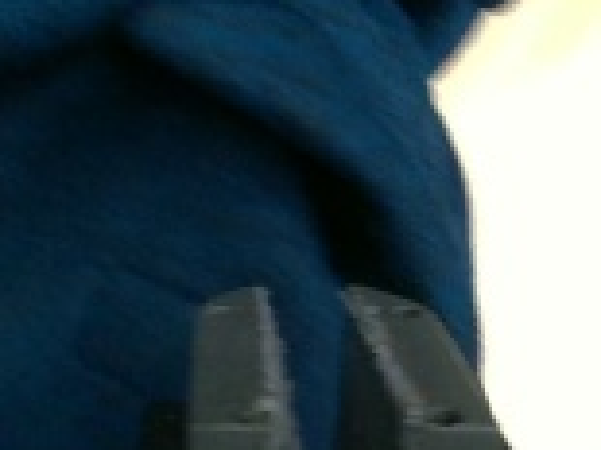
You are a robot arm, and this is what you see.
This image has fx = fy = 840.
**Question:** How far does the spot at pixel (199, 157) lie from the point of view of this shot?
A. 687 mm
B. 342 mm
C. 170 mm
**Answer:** C.

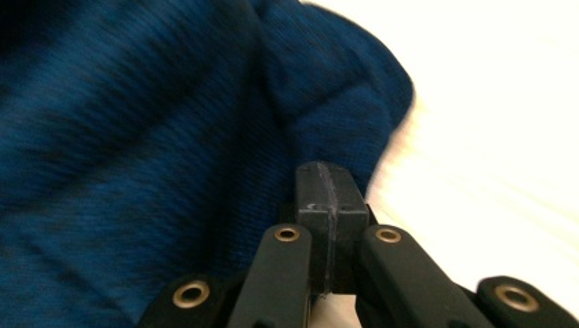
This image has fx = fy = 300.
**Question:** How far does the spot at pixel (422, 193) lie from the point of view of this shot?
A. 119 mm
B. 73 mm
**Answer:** A.

